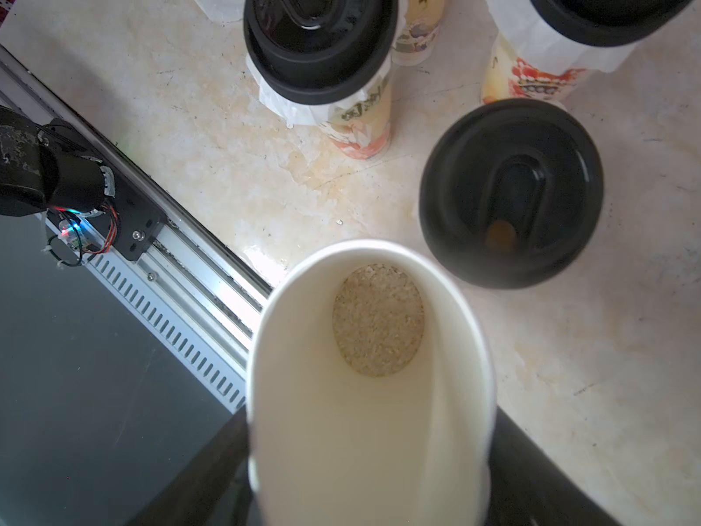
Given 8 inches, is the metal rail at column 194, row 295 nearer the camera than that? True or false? False.
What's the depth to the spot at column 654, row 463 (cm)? 28.7
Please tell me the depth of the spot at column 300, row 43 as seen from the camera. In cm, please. 15.4
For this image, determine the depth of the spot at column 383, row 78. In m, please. 0.180
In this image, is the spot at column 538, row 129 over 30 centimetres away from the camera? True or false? False.
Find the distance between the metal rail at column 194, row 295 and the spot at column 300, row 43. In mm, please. 313
